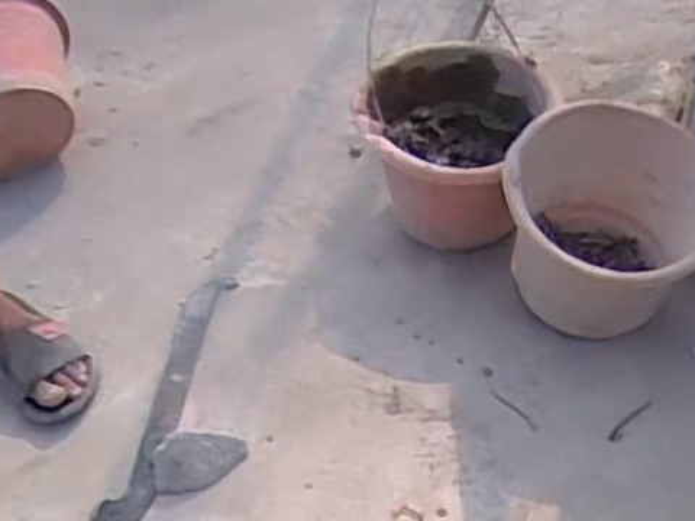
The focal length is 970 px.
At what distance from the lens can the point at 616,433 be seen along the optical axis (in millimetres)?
1173

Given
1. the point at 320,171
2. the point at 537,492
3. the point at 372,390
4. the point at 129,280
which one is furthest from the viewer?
the point at 320,171

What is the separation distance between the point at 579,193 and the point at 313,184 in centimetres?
44.5

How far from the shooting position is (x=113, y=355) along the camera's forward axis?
131.6 cm

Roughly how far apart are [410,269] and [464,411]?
0.837ft

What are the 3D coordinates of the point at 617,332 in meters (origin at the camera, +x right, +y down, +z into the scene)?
(0.360, 0.096, 1.276)

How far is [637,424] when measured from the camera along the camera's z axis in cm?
117.5

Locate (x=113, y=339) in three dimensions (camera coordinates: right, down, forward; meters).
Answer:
(-0.320, 0.108, 1.338)

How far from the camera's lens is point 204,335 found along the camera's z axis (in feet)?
4.378

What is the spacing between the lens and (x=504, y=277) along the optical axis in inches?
54.38

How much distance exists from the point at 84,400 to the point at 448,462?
461 millimetres

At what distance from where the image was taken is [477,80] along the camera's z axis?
4.819 feet

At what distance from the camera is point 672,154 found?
1.267 m

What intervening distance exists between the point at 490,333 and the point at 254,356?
12.58 inches

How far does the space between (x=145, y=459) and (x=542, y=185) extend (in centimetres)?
62.9

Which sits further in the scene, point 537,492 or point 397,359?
point 397,359

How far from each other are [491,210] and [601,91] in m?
0.535

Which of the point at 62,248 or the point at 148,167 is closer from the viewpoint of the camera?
the point at 62,248

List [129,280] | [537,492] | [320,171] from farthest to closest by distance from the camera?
[320,171], [129,280], [537,492]

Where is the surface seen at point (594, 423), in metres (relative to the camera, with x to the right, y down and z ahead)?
(0.305, 0.201, 1.184)

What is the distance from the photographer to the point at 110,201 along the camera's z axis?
158.9cm

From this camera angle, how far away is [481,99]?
148.0 cm

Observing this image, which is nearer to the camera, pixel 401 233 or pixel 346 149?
pixel 401 233
